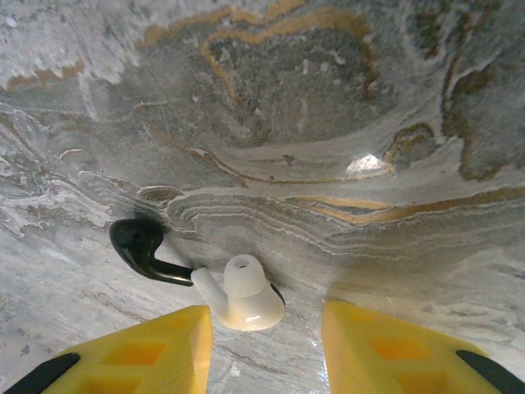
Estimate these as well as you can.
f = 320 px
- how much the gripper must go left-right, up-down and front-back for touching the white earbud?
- left: 0.5 centimeters, up: 0.4 centimeters, forward: 0.1 centimeters
